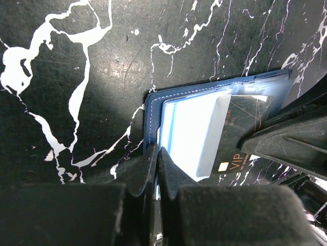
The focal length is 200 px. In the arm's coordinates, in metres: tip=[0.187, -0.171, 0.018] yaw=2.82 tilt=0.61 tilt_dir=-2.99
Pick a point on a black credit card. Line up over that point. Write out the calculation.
Black credit card: at (244, 123)
Spot straight below the gripper: (154, 146)
Gap right in the image: about 0.082 m
Gap up in the image: about 0.001 m
Image right, in the arm's axes = (cos(yaw), sin(yaw)) = (cos(2.82), sin(2.82)) = (-0.949, 0.316)
Image up, in the arm's axes = (-sin(yaw), cos(yaw)) = (-0.316, -0.949)
Move = gap right * image right + gap up * image up = 0.082 * (-0.949, 0.316) + 0.001 * (-0.316, -0.949) = (-0.078, 0.025) m
Target = tip + move = (0.187, -0.171) + (-0.078, 0.025) = (0.109, -0.146) m
Distance to move = sqrt((-0.078)^2 + 0.025^2) = 0.082 m
Lined up before moving (within 0.02 m)? 0.082 >= 0.02, so no
